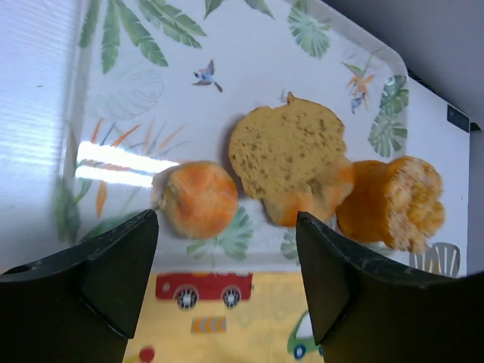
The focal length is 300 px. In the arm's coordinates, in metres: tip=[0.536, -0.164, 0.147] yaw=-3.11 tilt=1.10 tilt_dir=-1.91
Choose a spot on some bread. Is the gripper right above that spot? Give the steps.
Bread: pixel (285, 150)
Spot straight below the gripper: (148, 215)
Error right in the picture ≈ 0.108 m
Error up in the picture ≈ 0.059 m
Picture right, in the arm's axes = (cos(yaw), sin(yaw)) = (cos(-3.11), sin(-3.11)) = (-1.000, -0.032)
Picture up, in the arm's axes = (-sin(yaw), cos(yaw)) = (0.032, -1.000)
Move = error right * picture right + error up * picture up = 0.108 * (-1.000, -0.032) + 0.059 * (0.032, -1.000) = (-0.106, -0.062) m
Goal = tip + move = (0.536, -0.164) + (-0.106, -0.062) = (0.430, -0.226) m
Length of the move = sqrt((-0.106)^2 + (-0.062)^2) = 0.123 m
Lined up (within 0.02 m)? 0.123 >= 0.02, so no
